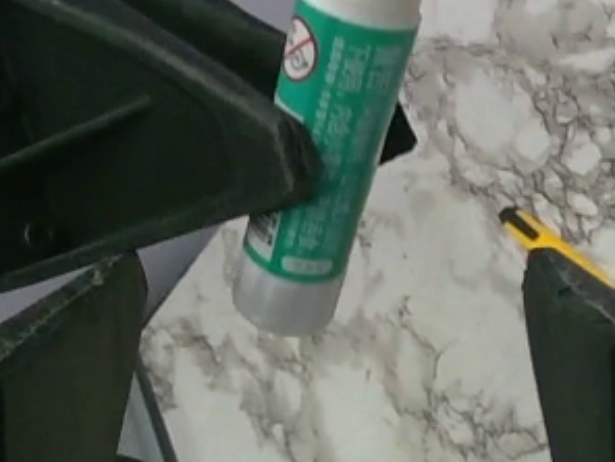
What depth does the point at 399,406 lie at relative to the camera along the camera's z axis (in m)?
0.51

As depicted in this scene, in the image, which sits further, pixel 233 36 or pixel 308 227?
pixel 233 36

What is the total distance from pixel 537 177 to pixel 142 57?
0.40 m

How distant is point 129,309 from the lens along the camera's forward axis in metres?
0.14

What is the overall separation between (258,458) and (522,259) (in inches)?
9.30

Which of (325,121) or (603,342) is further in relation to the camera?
(325,121)

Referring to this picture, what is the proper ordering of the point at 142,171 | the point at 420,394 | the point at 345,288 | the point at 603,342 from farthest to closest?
the point at 345,288 > the point at 420,394 > the point at 142,171 > the point at 603,342

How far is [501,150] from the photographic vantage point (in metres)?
0.53

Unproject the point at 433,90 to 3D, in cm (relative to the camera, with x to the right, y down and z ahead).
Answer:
(9.6, -10.7, 61.2)

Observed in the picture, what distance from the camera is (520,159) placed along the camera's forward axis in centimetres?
51.6

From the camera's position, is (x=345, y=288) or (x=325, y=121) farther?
(x=345, y=288)

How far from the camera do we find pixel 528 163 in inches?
20.08

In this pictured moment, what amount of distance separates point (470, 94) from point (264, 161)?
1.567 feet

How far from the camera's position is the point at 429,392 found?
494mm

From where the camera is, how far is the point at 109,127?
148 millimetres

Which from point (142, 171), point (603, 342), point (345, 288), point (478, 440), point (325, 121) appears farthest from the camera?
point (345, 288)

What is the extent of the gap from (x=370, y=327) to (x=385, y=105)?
1.446ft

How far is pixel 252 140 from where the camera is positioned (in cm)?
12.7

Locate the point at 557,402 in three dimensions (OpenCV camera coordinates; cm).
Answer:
(3.8, 2.6, 12.4)

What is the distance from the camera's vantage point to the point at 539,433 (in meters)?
0.43

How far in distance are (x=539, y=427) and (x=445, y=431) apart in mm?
63

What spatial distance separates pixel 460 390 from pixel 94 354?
379mm

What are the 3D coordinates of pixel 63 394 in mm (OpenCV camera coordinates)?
(-33, 22, 114)
